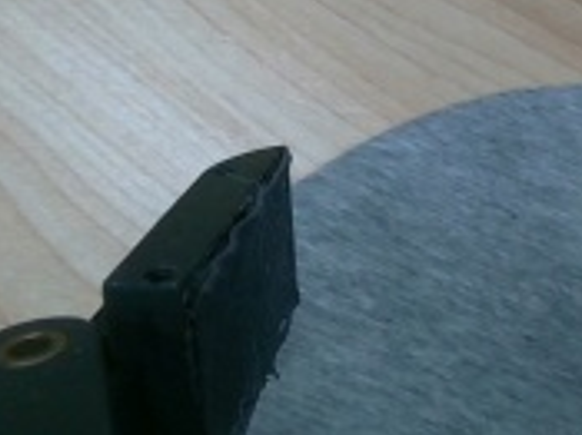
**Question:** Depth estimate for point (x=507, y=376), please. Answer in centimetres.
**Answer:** 11.9 centimetres, roughly.

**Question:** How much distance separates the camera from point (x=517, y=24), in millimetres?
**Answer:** About 147 millimetres from the camera.

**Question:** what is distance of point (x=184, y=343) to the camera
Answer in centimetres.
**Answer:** Somewhere near 6.8 centimetres.

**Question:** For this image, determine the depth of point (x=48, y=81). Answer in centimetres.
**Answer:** Roughly 14.5 centimetres.

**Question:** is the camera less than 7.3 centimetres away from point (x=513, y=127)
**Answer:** No.

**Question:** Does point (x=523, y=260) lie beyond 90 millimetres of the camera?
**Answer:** Yes.

